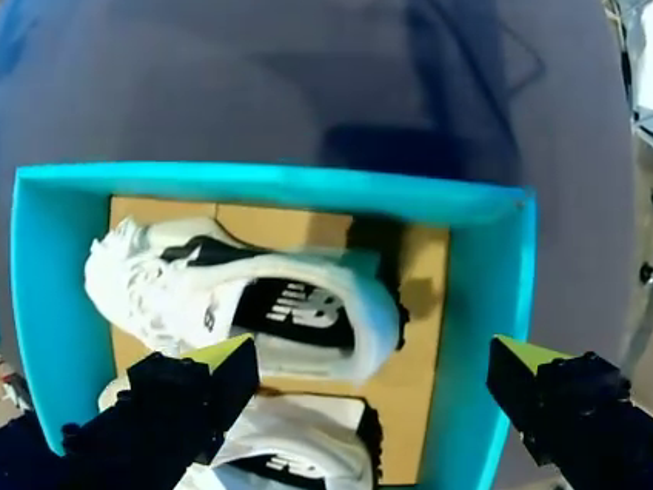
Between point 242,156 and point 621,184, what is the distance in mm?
405

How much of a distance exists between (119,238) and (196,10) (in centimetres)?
28.3

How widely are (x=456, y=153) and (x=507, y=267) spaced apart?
0.156 meters

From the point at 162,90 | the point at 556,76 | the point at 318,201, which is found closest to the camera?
the point at 318,201

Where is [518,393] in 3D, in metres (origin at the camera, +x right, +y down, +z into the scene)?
(0.053, 0.045, 0.075)

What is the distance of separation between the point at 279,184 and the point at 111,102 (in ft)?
1.088

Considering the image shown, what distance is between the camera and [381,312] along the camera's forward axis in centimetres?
17.2

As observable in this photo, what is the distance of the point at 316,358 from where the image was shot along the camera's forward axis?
21.1cm

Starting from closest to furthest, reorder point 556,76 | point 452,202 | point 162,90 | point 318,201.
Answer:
point 452,202
point 318,201
point 556,76
point 162,90

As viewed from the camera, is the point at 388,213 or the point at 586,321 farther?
the point at 586,321

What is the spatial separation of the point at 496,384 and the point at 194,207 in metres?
0.284

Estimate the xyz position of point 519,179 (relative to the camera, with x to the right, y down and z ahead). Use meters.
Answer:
(0.179, -0.059, 0.261)

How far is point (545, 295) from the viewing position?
26.1cm

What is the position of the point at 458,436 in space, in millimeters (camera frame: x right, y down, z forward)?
(87, 140, 190)

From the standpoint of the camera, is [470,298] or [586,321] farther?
[586,321]

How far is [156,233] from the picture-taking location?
246 mm

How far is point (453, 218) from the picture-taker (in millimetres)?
203

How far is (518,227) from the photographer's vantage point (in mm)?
136

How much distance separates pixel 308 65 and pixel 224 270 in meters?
0.215

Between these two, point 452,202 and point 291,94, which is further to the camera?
point 291,94

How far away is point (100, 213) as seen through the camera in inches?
11.65

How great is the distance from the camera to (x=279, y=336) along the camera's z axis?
0.792 ft

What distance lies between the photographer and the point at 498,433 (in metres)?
0.136
